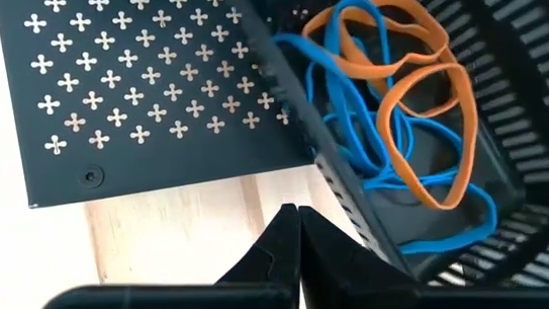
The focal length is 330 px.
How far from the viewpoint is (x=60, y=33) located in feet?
0.42

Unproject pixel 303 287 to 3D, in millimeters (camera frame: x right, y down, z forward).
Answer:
(8, 37, 90)

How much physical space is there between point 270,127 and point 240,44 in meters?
0.04

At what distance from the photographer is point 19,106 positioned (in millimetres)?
124

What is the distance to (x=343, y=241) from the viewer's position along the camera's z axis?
7.7 cm

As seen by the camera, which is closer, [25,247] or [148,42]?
[148,42]

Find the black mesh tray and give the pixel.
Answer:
(145, 72)

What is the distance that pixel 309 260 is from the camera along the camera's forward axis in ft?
0.27

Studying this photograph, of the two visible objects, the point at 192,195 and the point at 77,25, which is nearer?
the point at 77,25

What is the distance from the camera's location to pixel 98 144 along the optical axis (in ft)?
0.43

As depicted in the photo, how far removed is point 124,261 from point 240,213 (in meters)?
0.10

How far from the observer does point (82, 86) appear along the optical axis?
0.13m

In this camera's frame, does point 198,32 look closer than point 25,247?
Yes

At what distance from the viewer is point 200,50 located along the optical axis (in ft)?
0.47

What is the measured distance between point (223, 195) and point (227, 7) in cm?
16.4

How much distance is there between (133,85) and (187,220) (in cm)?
15.7

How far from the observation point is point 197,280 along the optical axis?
0.877ft

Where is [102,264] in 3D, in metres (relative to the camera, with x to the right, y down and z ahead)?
(-0.135, 0.087, 0.250)
